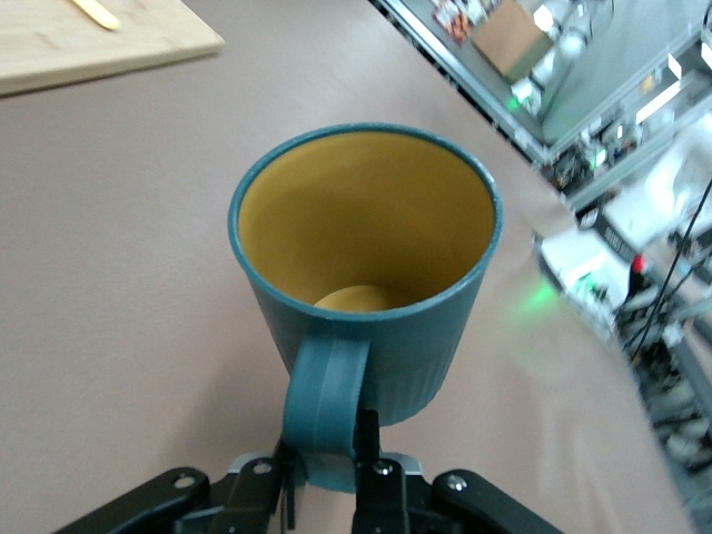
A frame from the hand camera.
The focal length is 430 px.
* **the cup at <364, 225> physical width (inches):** 2.4
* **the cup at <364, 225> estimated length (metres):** 0.103
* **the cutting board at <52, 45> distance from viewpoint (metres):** 0.338
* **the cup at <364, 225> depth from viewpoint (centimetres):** 17.0
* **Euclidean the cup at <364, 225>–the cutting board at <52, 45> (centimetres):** 33.7
